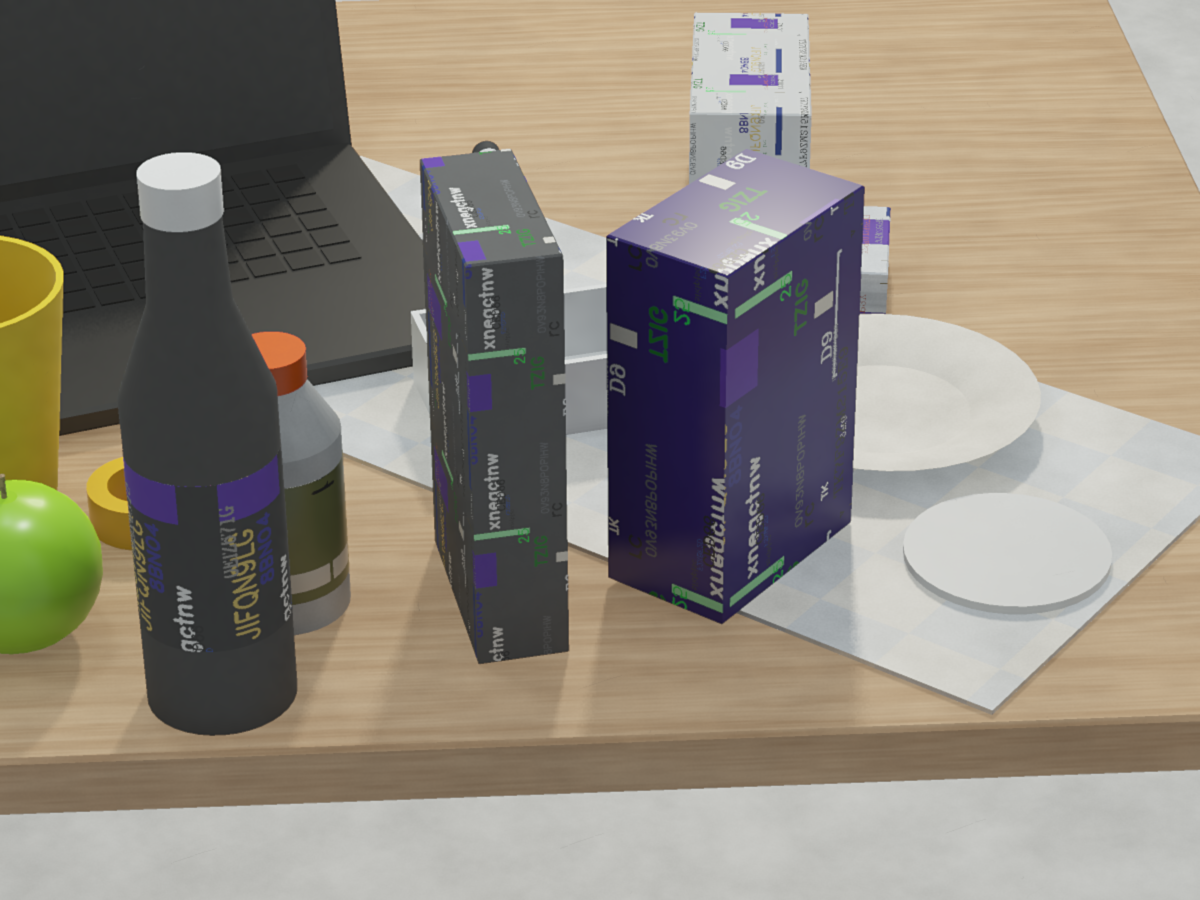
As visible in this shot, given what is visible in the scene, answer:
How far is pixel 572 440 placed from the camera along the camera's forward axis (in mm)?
1419

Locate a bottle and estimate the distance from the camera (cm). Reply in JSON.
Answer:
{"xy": [203, 473], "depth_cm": 117.2}

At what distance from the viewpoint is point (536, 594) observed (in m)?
1.262

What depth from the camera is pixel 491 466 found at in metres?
1.226

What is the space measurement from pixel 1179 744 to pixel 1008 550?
0.126 m

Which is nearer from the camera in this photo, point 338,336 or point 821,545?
point 821,545

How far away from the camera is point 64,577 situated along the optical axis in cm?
125.2

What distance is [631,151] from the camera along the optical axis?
5.503 feet

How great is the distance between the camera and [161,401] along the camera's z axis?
1.162 metres

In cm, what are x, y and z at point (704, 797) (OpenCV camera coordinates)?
(7.2, 24.1, 218.1)

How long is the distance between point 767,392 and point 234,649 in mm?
236

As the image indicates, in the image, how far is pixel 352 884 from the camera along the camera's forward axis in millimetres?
2103

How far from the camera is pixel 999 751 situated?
4.081 ft

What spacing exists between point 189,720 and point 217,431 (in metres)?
0.133

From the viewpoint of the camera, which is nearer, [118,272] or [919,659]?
[919,659]

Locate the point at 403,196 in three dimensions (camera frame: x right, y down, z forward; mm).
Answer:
(-102, -131, 1629)

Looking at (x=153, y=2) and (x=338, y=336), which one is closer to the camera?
(x=338, y=336)

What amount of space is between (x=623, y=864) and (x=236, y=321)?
1.018m
